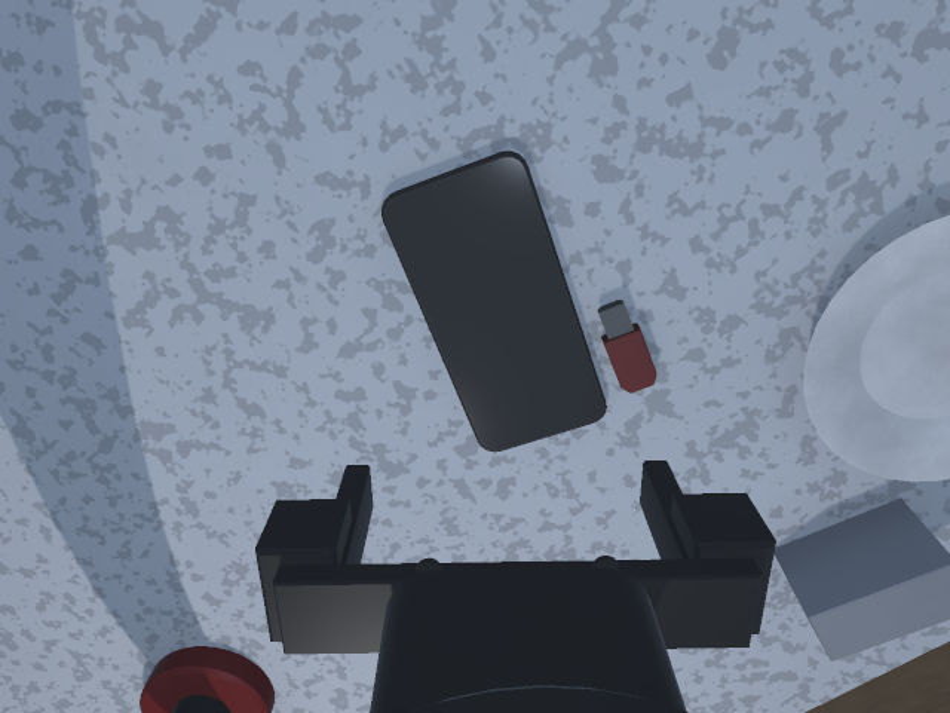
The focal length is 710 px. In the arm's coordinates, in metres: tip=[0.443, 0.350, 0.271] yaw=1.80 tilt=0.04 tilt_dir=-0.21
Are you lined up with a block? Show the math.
Block: pixel (869, 578)
Where the gripper would land: (496, 257)
Gap right in the picture ≈ 0.208 m
Gap up in the picture ≈ -0.178 m
Picture right, in the arm's axes = (cos(yaw), sin(yaw)) = (cos(1.80), sin(1.80)) = (-0.227, 0.974)
Picture up, in the arm's axes = (-sin(yaw), cos(yaw)) = (-0.974, -0.227)
Move = gap right × picture right + gap up × picture up = 0.208 × (-0.227, 0.974) + (-0.178) × (-0.974, -0.227) = (0.126, 0.243) m
New position = tip + move = (0.443, 0.350) + (0.126, 0.243) = (0.569, 0.593) m
Length of the move = √(0.126² + 0.243²) = 0.274 m
Lined up (within 0.02 m)? 0.274 ≥ 0.02, so no
